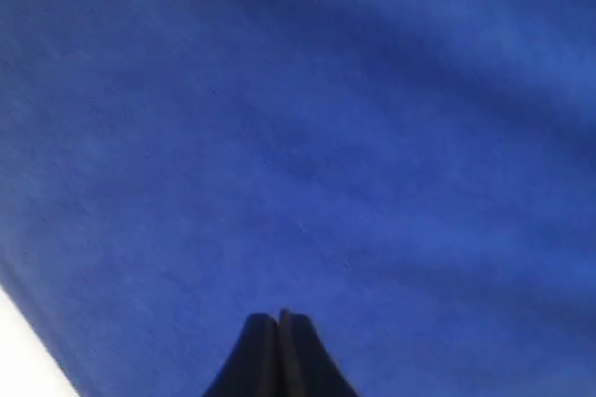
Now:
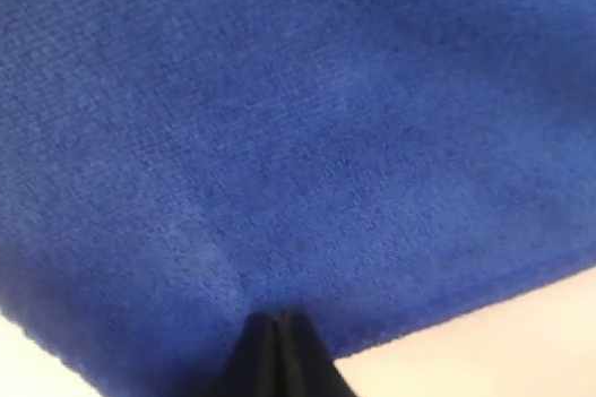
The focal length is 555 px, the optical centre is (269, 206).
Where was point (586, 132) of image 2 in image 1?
[479, 392]
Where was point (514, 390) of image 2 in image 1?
out of view
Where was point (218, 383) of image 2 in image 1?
on the gripper
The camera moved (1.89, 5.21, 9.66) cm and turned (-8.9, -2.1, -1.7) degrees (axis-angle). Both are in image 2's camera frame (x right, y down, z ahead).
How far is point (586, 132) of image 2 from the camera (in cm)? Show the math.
In image 1: (479, 392)
Lens distortion: small
Without the rotation = (479, 392) rotated by (8.9, 2.1, 1.7) degrees = (490, 308)
Disparity in y = 308 - 132 = 176 px
Pixels from centre = 308 - 206 = 102 px
Depth = (focal length · move down - pixels from centre · move ahead) / disparity = (555 · 5.21 - 102 · 9.66) / 176 = (2891.55 - 985.32) / 176 = 1906.23 / 176 = 10.8 cm
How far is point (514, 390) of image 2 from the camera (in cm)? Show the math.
In image 1: out of view, so can't triangulate
Depth by eye ≈ 15.4 cm
